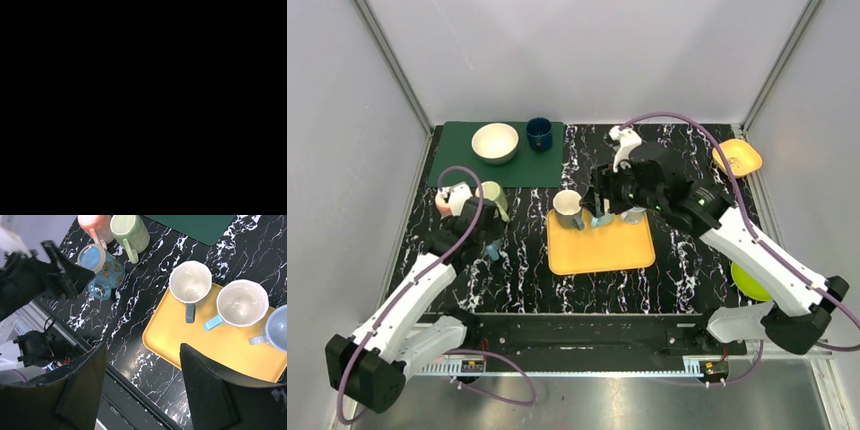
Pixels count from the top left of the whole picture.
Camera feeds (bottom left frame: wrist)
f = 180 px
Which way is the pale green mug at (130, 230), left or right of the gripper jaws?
Left
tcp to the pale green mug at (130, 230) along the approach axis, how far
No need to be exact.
37 cm
